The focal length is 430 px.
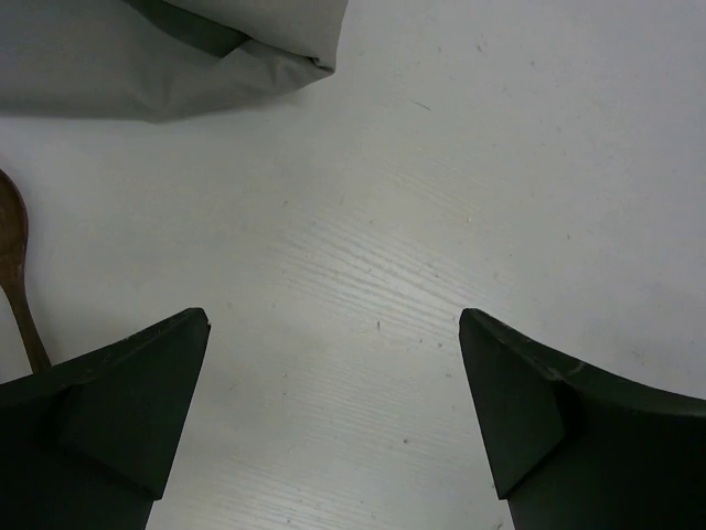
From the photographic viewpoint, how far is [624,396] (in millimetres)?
74

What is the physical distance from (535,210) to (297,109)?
176mm

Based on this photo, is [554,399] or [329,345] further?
[329,345]

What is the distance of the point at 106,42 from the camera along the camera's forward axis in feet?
0.717

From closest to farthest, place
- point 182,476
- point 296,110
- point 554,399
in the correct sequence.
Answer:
point 554,399
point 182,476
point 296,110

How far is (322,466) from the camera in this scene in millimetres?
249

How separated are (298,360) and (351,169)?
4.73 inches

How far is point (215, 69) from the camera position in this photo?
9.05 inches

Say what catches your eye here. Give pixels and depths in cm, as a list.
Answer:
- brown wooden spoon (17,276): 21.2 cm

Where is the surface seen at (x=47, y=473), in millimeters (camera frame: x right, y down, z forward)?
(-52, 34, 72)

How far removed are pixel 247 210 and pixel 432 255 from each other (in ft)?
0.389

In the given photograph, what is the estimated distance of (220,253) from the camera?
0.243 metres

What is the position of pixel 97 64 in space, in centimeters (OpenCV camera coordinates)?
(-13.2, -10.6, 21.8)

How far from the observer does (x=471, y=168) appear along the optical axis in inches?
11.48

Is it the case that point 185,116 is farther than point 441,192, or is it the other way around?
point 441,192

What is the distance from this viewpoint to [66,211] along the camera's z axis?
22.4 cm

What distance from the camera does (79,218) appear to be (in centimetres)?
22.5

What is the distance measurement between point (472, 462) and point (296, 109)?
24.7 cm
